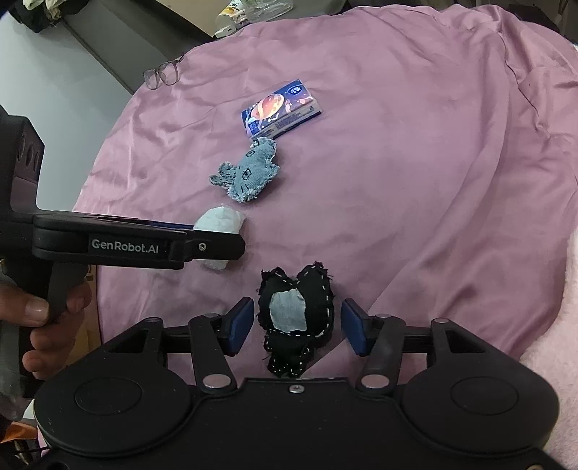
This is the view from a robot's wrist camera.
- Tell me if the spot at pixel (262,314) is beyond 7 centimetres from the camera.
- Yes
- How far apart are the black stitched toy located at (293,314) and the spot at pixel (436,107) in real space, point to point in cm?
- About 20.6 centimetres
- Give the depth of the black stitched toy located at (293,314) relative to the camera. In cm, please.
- About 12.7 centimetres
